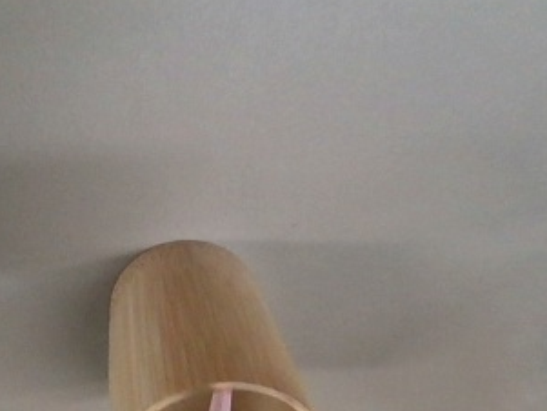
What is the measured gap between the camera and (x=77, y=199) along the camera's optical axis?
1.099 ft

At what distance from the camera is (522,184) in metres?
0.387

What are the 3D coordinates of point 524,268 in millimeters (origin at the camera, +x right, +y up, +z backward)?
(145, -37, -411)

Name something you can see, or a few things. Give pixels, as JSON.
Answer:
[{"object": "wooden holder", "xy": [206, 399]}]

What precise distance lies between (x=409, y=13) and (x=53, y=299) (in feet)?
0.728

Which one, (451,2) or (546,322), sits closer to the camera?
(451,2)

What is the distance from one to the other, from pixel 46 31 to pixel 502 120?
22.5cm

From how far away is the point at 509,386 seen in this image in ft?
1.473

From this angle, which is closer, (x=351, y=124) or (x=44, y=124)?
(x=44, y=124)

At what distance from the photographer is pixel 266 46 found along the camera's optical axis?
326 mm

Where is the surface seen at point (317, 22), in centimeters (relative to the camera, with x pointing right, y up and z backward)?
(1.9, 8.2, -32.7)

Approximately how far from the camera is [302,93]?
339 millimetres

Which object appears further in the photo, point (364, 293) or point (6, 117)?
point (364, 293)

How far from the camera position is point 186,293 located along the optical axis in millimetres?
307

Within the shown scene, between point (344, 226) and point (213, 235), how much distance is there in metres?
0.070

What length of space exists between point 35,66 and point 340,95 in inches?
5.52

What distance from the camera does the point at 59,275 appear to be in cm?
34.9

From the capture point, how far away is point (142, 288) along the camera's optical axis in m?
0.325
